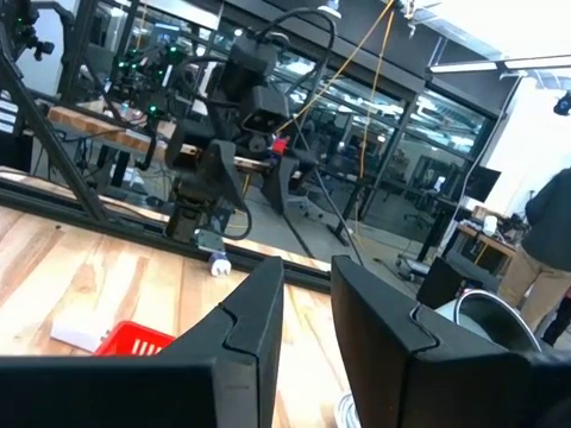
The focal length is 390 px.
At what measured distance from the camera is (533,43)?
13.122ft

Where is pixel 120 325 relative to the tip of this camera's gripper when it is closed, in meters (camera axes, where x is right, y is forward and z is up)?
(-0.160, 0.243, -0.084)

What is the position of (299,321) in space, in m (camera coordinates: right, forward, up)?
(0.021, 0.617, -0.170)

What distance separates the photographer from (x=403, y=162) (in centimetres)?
484.4

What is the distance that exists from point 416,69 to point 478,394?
16.857 feet

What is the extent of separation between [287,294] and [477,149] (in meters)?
4.96

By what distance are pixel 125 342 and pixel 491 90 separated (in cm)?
542.3

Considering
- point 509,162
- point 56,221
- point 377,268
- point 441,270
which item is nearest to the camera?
point 56,221

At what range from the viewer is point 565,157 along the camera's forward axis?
13.085 ft

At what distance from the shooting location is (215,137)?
0.44 m

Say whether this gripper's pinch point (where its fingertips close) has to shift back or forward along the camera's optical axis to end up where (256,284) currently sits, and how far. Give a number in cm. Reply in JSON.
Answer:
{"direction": "back", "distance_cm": 2.4}

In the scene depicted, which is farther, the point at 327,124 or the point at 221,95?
the point at 327,124

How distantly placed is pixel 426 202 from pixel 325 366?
187.66 inches

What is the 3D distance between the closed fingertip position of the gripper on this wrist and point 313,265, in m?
0.76

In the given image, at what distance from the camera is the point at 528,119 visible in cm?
446.6

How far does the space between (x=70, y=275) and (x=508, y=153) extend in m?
4.96

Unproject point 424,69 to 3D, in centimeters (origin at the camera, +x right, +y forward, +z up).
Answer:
(165.8, 463.6, 173.2)

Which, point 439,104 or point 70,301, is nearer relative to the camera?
point 70,301

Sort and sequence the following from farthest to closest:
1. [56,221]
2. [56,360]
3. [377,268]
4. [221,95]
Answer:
1. [377,268]
2. [56,221]
3. [221,95]
4. [56,360]

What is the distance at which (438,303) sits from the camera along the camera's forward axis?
3337mm

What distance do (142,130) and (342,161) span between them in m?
3.35

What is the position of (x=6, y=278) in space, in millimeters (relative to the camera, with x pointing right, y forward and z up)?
(-320, 436, -74)

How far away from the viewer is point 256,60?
45.7cm

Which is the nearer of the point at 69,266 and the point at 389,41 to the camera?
the point at 69,266

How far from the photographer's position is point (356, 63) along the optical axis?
448.8 centimetres

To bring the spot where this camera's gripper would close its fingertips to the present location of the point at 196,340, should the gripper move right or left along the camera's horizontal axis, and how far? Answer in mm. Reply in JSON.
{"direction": "left", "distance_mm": 23}

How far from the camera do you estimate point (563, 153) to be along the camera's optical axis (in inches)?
158.57
